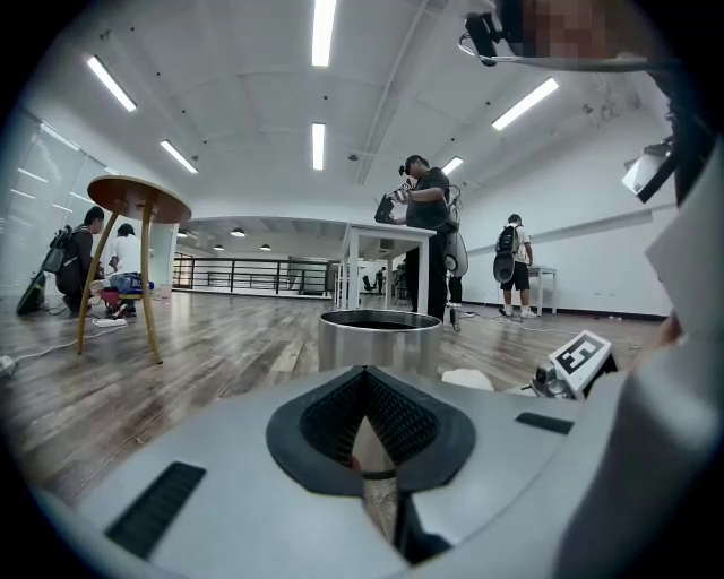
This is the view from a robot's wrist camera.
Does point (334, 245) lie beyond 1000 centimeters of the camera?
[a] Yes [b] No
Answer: b
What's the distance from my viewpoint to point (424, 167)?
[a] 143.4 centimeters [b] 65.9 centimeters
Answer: a
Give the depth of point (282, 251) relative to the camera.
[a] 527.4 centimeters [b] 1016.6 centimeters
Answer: a
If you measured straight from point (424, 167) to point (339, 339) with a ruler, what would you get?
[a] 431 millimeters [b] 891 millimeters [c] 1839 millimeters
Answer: c
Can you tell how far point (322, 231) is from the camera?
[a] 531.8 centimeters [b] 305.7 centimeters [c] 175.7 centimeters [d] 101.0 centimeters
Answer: a
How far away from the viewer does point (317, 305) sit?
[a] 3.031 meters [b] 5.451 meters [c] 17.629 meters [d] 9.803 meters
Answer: a
